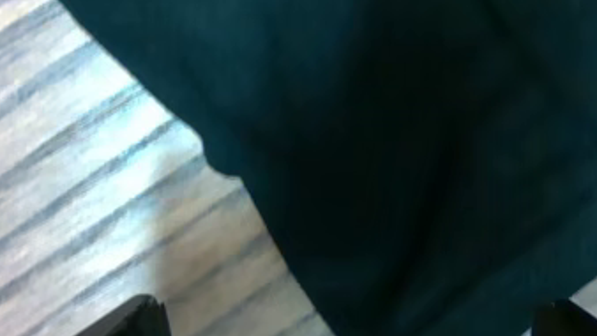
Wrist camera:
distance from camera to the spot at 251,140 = 5 in
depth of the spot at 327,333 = 5 in
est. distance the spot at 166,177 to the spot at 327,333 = 2 in
